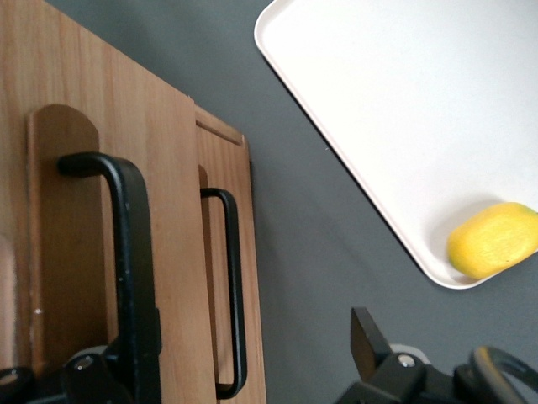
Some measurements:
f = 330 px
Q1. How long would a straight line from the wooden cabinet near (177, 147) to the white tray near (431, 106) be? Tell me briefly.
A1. It's about 26.2 cm.

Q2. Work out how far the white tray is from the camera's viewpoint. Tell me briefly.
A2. It's roughly 33.4 cm from the lens.

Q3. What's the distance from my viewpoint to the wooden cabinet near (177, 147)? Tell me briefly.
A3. Around 22.3 cm.

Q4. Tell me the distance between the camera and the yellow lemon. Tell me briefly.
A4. About 27.4 cm.

